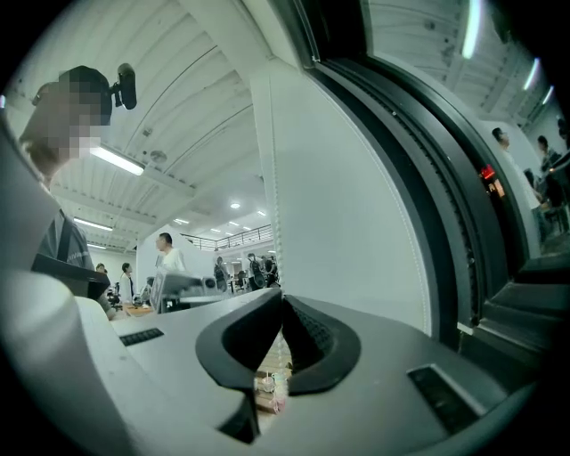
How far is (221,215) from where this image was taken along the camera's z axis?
3.633 meters

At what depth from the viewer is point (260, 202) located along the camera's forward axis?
3466 millimetres

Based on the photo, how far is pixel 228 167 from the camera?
1912 mm

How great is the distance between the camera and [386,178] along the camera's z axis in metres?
0.183

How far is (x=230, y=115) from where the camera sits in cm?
115.3

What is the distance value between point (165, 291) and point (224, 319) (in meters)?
0.143

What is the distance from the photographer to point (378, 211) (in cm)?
18.4

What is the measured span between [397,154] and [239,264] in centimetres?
452.1

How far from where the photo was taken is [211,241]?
427.3 cm

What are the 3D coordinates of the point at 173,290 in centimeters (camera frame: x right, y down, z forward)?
(-14.9, 8.7, 14.1)

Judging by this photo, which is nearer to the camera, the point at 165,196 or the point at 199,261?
the point at 165,196

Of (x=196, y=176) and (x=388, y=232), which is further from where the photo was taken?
(x=196, y=176)

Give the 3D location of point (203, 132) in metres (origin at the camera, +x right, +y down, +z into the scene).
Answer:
(-0.931, -1.113, 1.244)

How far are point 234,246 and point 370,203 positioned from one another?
14.570ft

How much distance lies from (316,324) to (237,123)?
5.944 feet

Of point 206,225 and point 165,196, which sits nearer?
point 165,196

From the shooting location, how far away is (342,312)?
0.251 feet

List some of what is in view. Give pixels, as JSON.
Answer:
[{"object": "bead chain", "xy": [278, 226]}]
